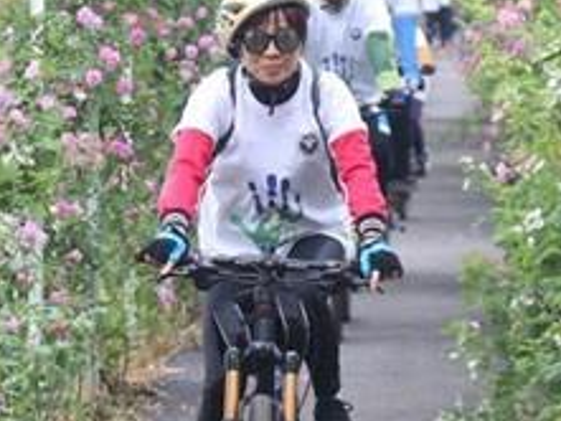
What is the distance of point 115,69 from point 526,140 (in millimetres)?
1821

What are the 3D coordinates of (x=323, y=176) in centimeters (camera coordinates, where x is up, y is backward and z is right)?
(10, -1580, 12)

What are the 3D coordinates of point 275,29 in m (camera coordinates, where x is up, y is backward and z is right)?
(0.50, -15.44, -0.01)

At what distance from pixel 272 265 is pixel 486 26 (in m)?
16.0

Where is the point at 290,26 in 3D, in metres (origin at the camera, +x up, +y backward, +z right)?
(0.51, -15.49, 0.03)

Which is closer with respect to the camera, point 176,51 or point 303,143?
point 303,143

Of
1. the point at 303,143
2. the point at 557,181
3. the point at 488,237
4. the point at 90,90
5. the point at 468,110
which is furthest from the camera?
the point at 468,110

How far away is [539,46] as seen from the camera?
73.7 ft

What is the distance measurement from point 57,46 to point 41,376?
306cm

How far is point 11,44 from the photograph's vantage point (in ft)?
66.0

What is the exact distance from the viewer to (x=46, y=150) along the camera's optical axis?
18.0 metres

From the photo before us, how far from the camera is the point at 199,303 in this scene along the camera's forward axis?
3163 cm

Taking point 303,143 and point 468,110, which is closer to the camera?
point 303,143

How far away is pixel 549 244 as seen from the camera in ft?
64.5

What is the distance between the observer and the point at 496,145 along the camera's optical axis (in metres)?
51.9

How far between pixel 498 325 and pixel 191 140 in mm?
8032

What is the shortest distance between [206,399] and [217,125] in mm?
779

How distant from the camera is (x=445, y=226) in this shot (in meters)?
43.1

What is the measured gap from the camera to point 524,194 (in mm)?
22414

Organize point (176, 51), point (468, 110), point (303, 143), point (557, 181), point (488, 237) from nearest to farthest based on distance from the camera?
point (303, 143) < point (557, 181) < point (176, 51) < point (488, 237) < point (468, 110)

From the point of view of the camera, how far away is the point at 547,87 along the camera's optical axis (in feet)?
64.3

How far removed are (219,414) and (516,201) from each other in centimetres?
763
